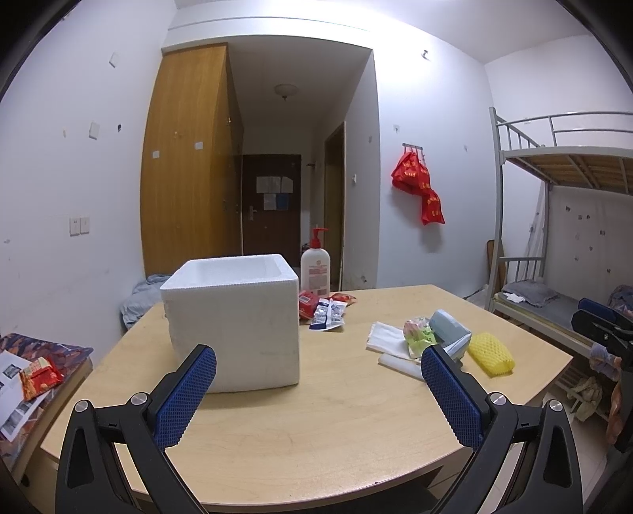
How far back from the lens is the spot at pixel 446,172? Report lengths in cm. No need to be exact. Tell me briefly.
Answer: 183 cm from the camera.
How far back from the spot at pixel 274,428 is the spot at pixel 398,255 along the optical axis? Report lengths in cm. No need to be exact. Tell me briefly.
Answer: Just about 166 cm.
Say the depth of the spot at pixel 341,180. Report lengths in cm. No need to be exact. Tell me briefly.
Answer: The camera is 267 cm from the spot at pixel 341,180.
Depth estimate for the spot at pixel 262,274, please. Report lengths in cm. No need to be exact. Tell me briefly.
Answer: 43 cm or so.
